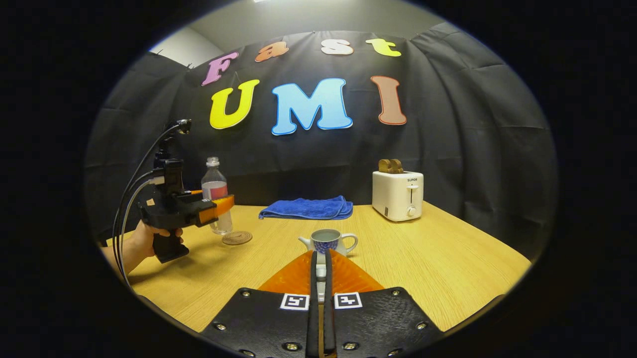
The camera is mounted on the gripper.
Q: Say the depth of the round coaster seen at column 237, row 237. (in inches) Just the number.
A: 15.2
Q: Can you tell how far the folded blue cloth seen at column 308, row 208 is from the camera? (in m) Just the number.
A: 0.581
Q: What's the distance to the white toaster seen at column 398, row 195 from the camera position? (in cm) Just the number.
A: 42.2
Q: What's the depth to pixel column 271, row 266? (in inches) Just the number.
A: 10.5
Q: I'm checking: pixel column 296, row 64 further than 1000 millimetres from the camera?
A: Nope
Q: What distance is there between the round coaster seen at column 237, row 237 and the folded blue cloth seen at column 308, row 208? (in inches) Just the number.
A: 11.3
